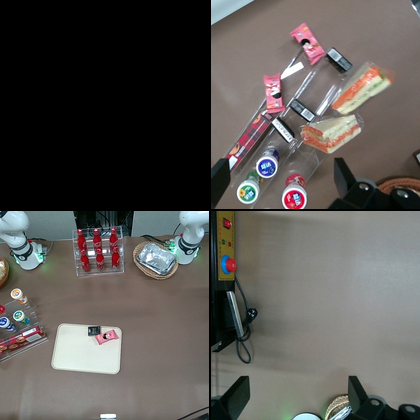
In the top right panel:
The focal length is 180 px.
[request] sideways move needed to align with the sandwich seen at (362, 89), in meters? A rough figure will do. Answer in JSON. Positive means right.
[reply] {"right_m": 0.16}
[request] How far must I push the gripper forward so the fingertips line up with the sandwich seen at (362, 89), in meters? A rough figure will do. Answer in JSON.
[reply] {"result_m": 0.25}
